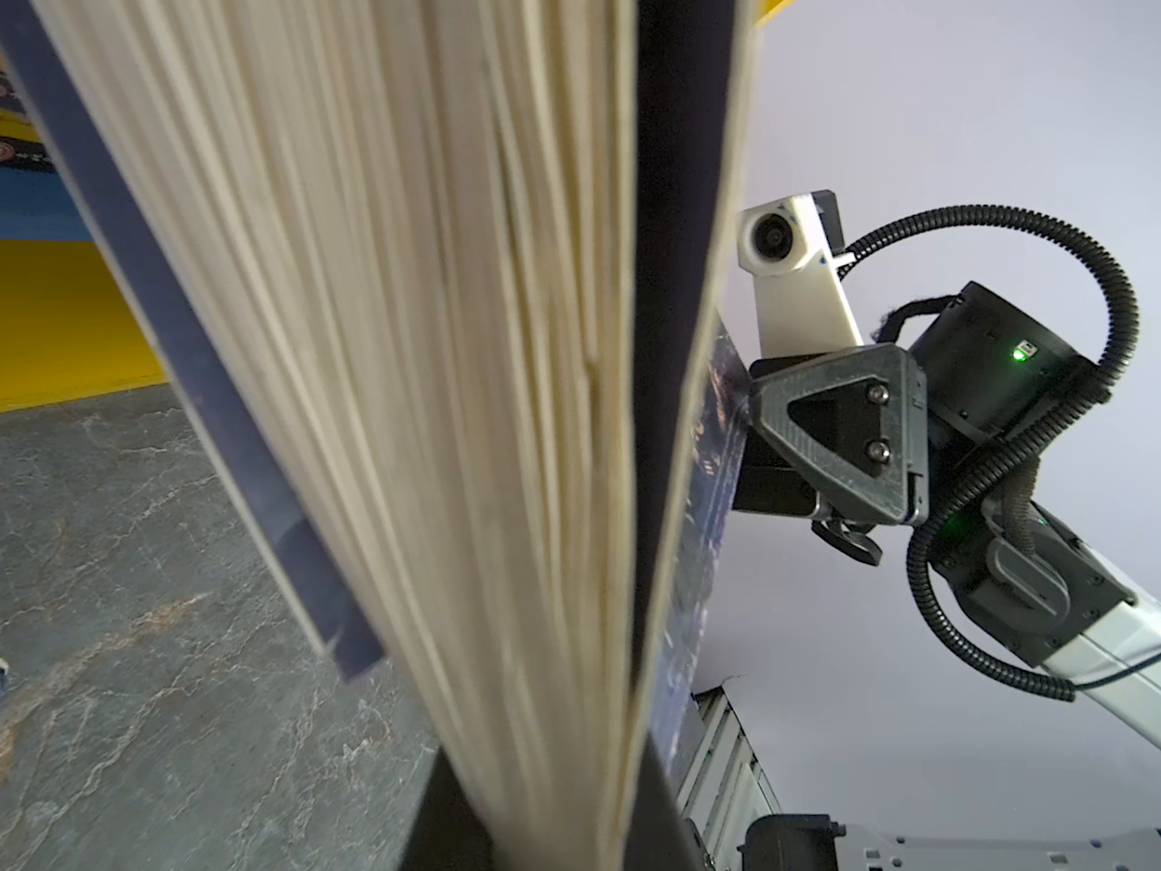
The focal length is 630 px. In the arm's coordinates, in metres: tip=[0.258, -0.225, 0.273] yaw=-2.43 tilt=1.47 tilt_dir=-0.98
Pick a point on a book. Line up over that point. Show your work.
Book: pixel (393, 144)
Spot straight below the gripper: below the image
Offset right in the image ~ -0.068 m
Offset up in the image ~ 0.007 m
Image right, in the arm's axes = (cos(yaw), sin(yaw)) = (cos(-2.43), sin(-2.43)) = (-0.757, -0.653)
Image up, in the arm's axes = (-sin(yaw), cos(yaw)) = (0.653, -0.757)
Move = offset right * image right + offset up * image up = -0.068 * (-0.757, -0.653) + 0.007 * (0.653, -0.757) = (0.056, 0.039) m
Goal = tip + move = (0.258, -0.225) + (0.056, 0.039) = (0.314, -0.186) m
Distance to move = sqrt(0.056**2 + 0.039**2) = 0.068 m
Lined up before the move (within 0.02 m)? 0.068 >= 0.02, so no
